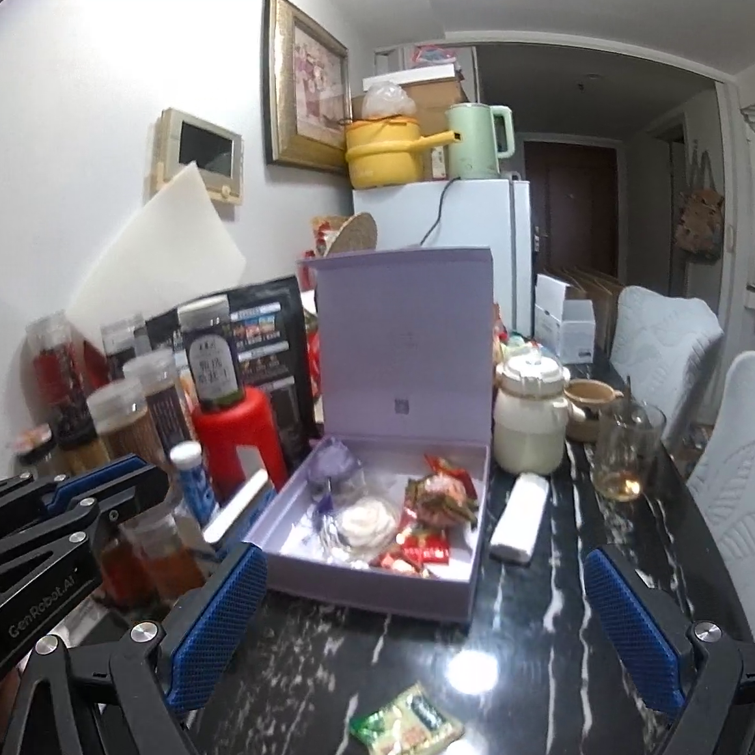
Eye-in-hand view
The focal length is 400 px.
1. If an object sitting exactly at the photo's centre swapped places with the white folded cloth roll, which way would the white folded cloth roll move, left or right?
left
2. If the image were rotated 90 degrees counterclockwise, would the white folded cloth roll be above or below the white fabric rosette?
above
